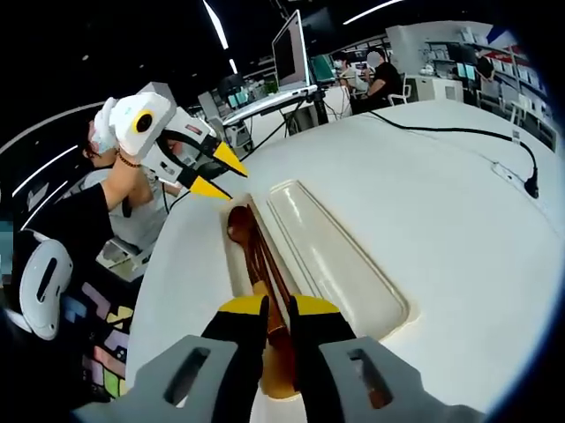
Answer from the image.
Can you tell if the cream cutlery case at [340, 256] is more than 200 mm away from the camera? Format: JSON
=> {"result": false}
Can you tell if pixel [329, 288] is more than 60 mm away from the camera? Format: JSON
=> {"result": true}
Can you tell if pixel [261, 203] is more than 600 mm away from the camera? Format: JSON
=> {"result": false}
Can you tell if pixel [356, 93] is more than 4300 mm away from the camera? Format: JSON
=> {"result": false}
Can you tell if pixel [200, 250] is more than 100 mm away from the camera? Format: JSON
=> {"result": true}
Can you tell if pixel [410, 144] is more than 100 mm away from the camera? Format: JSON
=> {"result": true}
